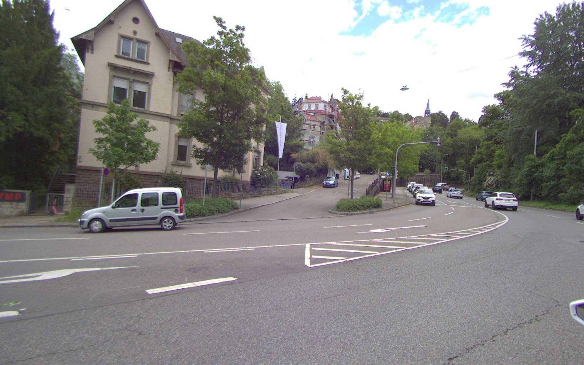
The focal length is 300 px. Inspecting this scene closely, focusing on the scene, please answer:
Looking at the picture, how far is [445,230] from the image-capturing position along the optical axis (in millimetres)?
11694

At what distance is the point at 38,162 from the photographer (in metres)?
20.7

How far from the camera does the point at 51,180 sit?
24051mm

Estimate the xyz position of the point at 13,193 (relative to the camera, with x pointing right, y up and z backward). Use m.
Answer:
(-17.64, -0.51, -18.82)

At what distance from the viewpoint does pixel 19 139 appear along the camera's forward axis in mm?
20103

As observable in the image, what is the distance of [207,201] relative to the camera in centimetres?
1828

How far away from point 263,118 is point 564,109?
4125cm

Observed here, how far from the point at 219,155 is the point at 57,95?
37.0 ft

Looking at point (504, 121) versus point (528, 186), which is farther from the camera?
point (504, 121)

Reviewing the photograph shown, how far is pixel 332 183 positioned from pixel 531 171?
2420cm

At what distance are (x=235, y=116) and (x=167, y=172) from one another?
813 cm

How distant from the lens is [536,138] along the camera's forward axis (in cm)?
4412

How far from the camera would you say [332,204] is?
76.3ft

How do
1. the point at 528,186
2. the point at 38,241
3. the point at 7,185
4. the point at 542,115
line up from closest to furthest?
the point at 38,241, the point at 7,185, the point at 528,186, the point at 542,115

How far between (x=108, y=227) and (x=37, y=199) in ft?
48.7

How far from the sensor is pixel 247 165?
29009 millimetres

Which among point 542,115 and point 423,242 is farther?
point 542,115

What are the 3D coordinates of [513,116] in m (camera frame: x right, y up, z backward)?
(33.02, 9.88, -45.16)

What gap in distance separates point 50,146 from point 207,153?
9.33 metres

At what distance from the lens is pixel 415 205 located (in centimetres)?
2617

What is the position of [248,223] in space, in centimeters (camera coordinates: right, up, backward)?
(-213, -173, -1396)

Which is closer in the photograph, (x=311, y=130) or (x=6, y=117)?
(x=6, y=117)

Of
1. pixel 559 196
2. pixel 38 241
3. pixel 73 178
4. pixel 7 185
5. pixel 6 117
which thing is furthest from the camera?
pixel 559 196
